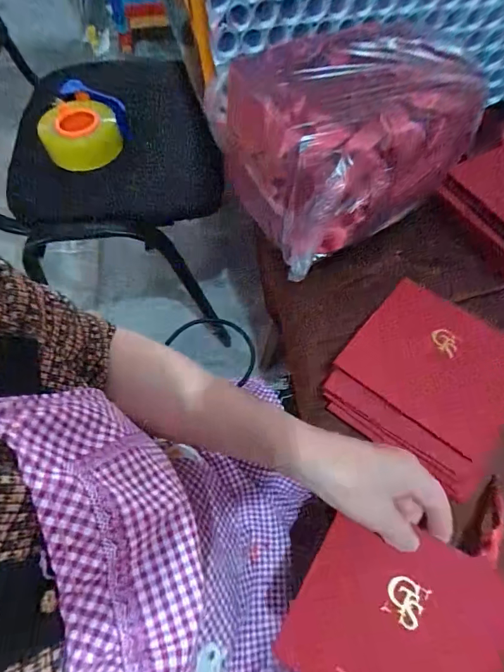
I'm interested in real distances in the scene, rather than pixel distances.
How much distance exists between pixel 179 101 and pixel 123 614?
786mm

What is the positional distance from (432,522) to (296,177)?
0.326 metres

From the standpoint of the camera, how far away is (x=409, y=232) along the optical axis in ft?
1.974

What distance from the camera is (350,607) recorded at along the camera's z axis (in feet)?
0.958

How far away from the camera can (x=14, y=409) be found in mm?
186

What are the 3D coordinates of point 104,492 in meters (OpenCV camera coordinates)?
(-0.078, 0.082, 0.198)

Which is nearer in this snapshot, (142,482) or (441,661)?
(142,482)

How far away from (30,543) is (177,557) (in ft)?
0.256

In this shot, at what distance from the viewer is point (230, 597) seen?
32.8 cm

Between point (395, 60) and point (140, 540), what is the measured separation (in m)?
0.479

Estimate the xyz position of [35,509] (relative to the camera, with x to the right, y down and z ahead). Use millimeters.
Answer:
(-99, 79, 173)

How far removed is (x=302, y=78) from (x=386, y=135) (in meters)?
0.119

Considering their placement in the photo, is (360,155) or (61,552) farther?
(360,155)

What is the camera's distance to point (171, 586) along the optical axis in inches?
8.11

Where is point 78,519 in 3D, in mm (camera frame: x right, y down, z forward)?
(-85, 90, 185)

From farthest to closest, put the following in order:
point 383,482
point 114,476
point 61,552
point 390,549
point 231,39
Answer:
1. point 231,39
2. point 390,549
3. point 383,482
4. point 114,476
5. point 61,552

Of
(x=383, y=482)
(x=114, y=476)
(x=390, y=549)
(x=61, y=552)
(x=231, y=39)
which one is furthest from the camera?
(x=231, y=39)

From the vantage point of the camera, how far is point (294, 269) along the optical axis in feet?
1.271

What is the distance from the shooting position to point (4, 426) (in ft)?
0.577

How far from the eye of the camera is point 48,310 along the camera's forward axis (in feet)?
0.826

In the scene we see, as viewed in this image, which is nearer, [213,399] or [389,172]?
[213,399]

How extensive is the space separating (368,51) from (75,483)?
0.470 m

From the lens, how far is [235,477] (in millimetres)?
399
